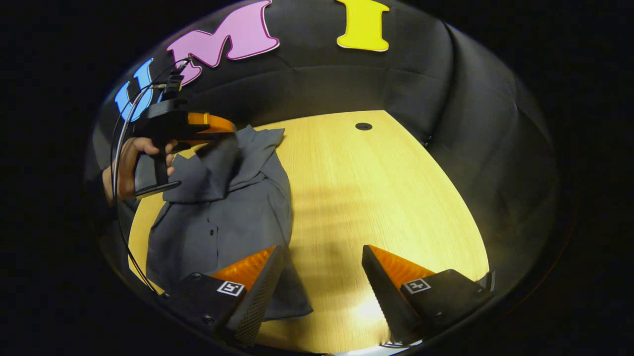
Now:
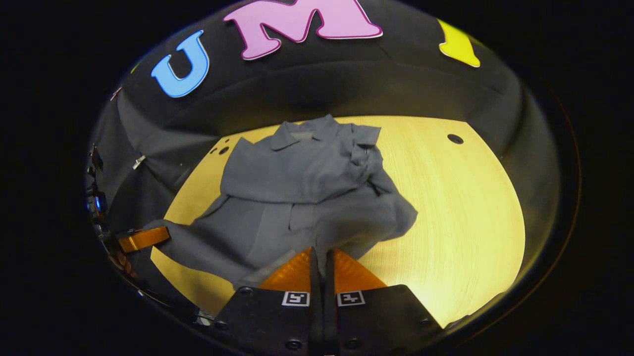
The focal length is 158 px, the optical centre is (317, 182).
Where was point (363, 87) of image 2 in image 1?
[272, 96]
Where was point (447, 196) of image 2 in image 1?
[350, 175]
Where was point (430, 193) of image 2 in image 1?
[330, 175]
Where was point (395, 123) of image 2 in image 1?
[306, 122]
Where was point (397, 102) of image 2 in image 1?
[306, 103]
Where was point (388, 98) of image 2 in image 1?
[296, 101]
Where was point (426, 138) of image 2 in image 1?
[334, 130]
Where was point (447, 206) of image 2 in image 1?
[350, 184]
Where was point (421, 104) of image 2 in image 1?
[330, 101]
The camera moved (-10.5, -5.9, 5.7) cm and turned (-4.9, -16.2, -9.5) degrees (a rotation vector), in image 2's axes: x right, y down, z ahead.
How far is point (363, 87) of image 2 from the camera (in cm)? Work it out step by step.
In image 1: (272, 96)
Lens distortion: too large to triangulate
Estimated depth ≈ 37.5 cm
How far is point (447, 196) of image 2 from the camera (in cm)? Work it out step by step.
In image 1: (350, 175)
Lens distortion: too large to triangulate
Estimated depth ≈ 25.5 cm
